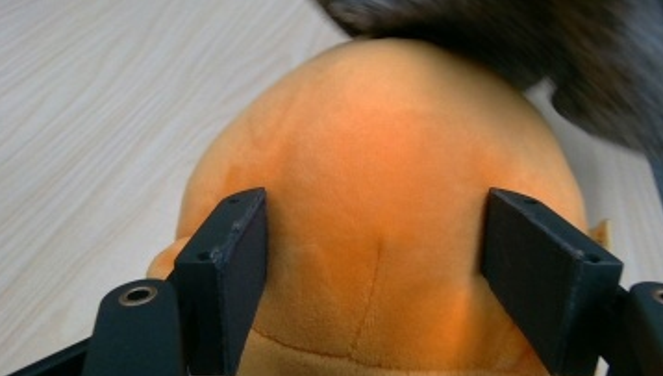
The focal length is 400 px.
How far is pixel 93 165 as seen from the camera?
0.744 ft

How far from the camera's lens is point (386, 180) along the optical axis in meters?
0.09

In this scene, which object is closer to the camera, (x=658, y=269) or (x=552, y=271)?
(x=552, y=271)

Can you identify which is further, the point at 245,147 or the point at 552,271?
the point at 245,147

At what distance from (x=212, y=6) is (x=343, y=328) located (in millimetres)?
341

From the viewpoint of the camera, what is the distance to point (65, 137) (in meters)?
0.24

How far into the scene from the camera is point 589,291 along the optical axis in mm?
65

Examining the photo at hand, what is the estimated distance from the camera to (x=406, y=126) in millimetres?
94

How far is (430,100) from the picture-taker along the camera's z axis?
97 millimetres

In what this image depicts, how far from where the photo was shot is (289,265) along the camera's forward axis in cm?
9.3

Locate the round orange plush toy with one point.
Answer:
(384, 210)

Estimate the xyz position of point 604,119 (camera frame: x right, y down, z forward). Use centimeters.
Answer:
(9.0, -2.2, 12.9)

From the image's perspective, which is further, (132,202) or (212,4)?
(212,4)

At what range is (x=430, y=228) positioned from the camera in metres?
0.09

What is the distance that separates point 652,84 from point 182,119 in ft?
0.76

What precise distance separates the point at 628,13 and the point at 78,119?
280 millimetres

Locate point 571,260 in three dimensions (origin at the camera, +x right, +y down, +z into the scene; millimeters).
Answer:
(40, 12, 66)

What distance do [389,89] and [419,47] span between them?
24 millimetres
